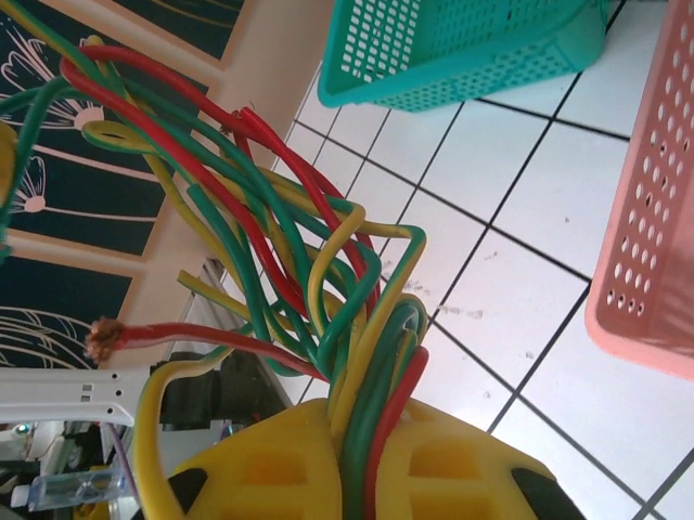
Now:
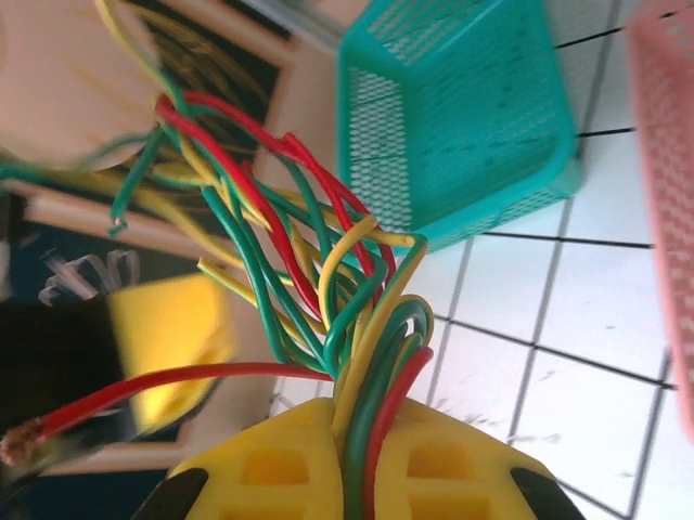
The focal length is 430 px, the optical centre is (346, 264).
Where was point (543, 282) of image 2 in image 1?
[520, 162]
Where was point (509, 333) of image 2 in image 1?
[469, 209]
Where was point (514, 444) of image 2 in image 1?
[441, 313]
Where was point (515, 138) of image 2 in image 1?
out of view
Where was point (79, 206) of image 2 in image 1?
out of view
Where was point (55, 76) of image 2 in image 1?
out of view
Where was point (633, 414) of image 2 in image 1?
[556, 305]
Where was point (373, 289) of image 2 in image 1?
on the gripper
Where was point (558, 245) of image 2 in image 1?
[550, 125]
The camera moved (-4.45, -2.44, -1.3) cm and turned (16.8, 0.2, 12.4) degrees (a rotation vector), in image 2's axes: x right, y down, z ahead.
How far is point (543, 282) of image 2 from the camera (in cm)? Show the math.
Same point in image 1: (520, 162)
Lens distortion: small
Corrected for the turn = (520, 162) rotated by (-16.8, -0.2, -12.4) degrees = (500, 256)
Shift in x = 500 - 543 = -43 px
Pixels from centre = 500 - 346 = 154 px
Depth = (focal length × move right - pixels from centre × move ahead) / shift = (430 × (-4.45) - 154 × (-1.3)) / (-43) = (-1913.5 - (-200.2)) / (-43) = -1713.3 / (-43) = 39.8 cm
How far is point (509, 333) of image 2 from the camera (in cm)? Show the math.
Same point in image 1: (469, 209)
Lens distortion: small
Corrected for the turn = (469, 209) rotated by (-16.8, -0.2, -12.4) degrees = (466, 310)
Shift in x = 466 - 509 = -43 px
Pixels from centre = 466 - 346 = 120 px
Depth = (focal length × move right - pixels from centre × move ahead) / shift = (430 × (-4.45) - 120 × (-1.3)) / (-43) = (-1913.5 - (-156)) / (-43) = -1757.5 / (-43) = 40.9 cm
